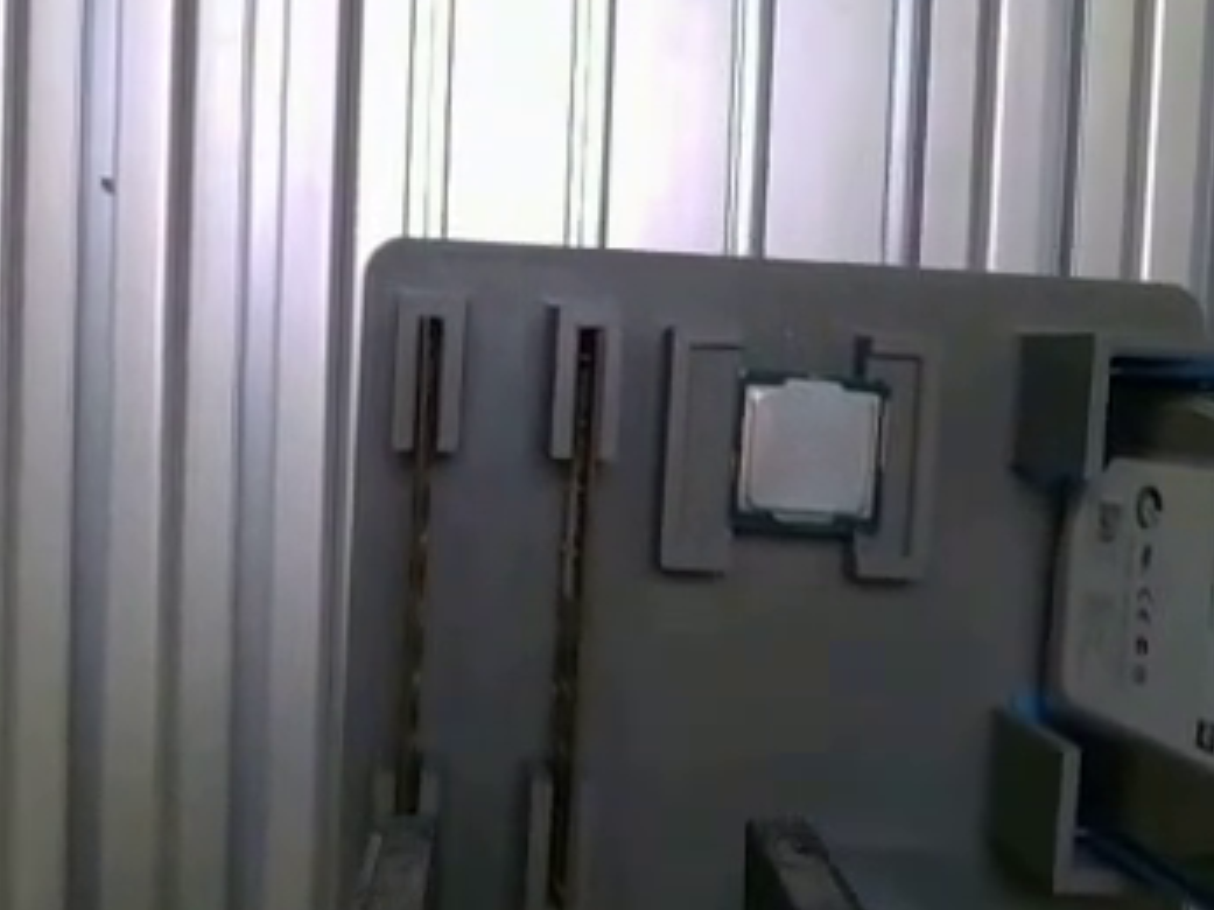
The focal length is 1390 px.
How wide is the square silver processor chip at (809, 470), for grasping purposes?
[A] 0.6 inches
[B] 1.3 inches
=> [B] 1.3 inches
